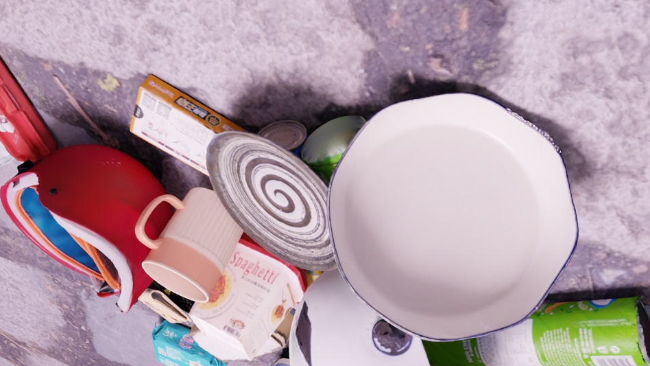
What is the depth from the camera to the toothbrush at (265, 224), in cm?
75.3
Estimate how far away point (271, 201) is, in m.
0.616
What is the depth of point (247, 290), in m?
0.721
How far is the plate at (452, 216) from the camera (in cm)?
53.2
